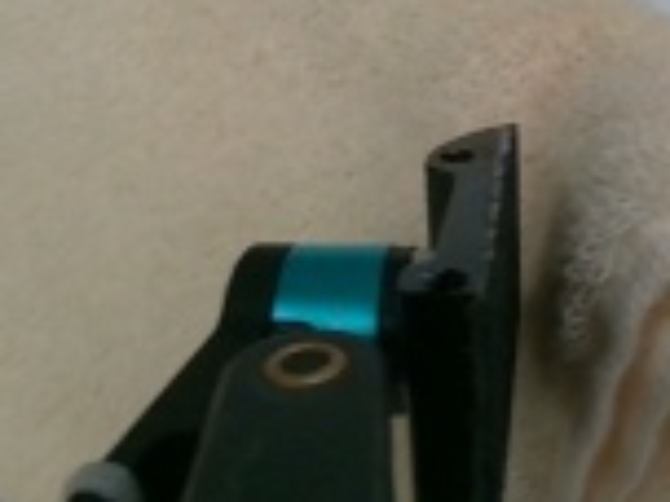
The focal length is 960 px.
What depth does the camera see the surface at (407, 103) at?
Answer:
15 centimetres.
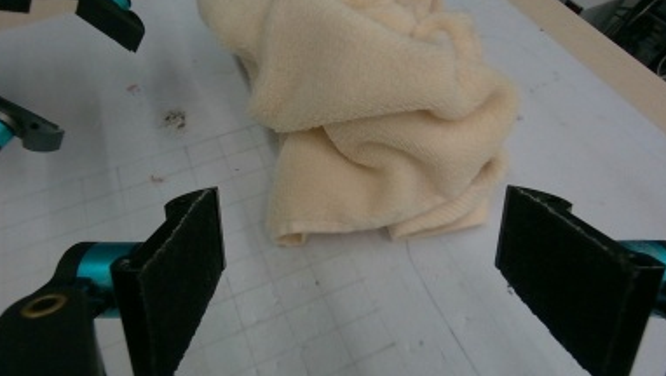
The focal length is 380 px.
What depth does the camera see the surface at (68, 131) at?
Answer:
27 centimetres.
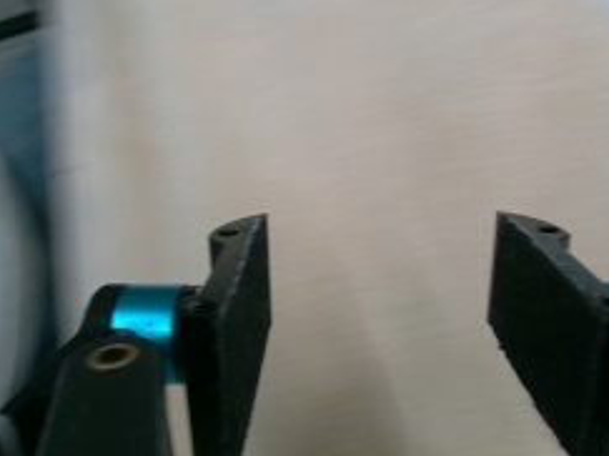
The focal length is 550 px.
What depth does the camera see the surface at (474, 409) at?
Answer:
16 centimetres.
